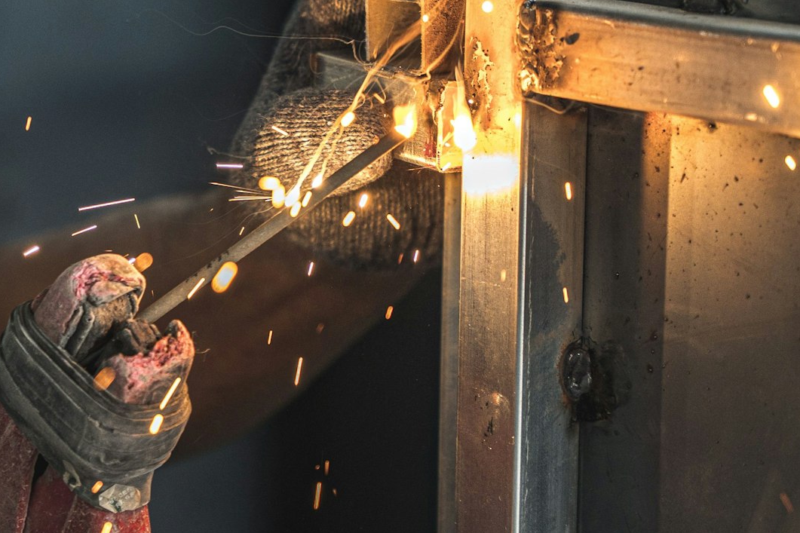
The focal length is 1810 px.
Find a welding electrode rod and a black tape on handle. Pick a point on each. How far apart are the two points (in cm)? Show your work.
Welding electrode rod: at (274, 224), depth ≈ 63.4 cm
Black tape on handle: at (81, 415), depth ≈ 56.6 cm
Offset across the image ≈ 9.0 cm
Depth offset = 63.4 - 56.6 = 6.8 cm
Total distance = sqrt(offset across the image^2 + depth offset^2) = sqrt(9.0^2 + 6.8^2) = 11.3 cm
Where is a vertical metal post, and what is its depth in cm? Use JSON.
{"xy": [447, 512], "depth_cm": 63.0}
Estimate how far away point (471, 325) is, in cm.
60.8
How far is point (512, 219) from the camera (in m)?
0.585
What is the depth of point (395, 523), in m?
0.805
